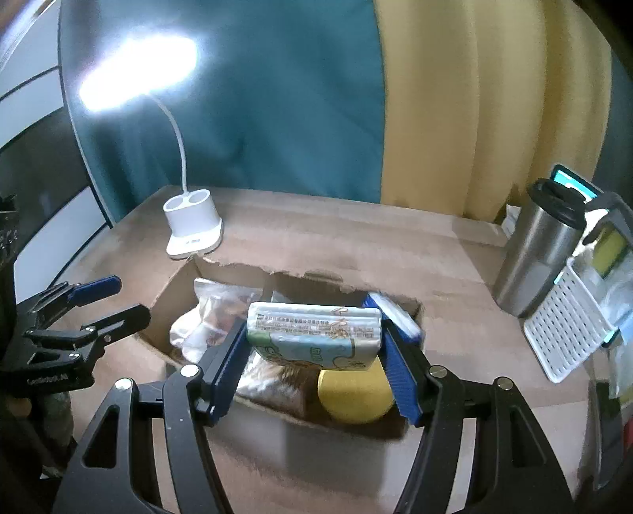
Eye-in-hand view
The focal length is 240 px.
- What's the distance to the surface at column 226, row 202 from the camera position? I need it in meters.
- Roughly 0.496m.
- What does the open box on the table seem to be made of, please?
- Brown cardboard
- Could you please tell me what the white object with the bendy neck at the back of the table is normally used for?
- It is a desk lamp, normally used to light up a work area.
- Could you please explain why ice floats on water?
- Ice floats because it is less dense than liquid water.
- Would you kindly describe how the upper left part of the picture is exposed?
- It is overexposed around the glowing light, which appears as a bright white glare.
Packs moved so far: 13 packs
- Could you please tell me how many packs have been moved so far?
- 13 packs
